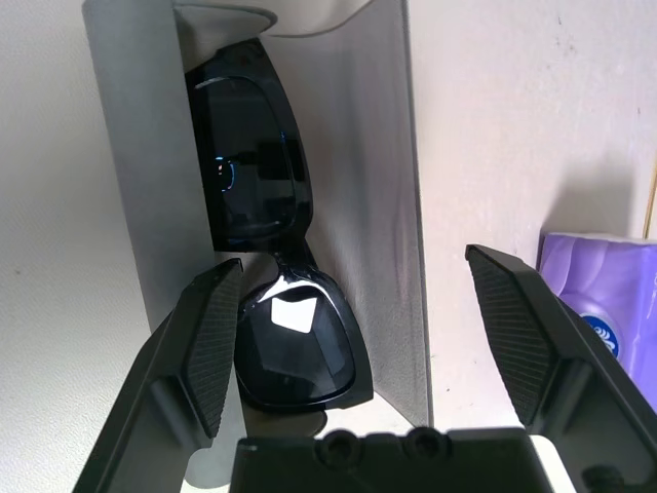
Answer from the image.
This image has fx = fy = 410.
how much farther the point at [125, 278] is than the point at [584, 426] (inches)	2
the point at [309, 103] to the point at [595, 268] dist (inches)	7
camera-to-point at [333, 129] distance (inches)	6
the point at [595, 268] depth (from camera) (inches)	8
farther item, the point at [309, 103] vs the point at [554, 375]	point at [309, 103]
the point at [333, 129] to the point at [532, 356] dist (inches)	4
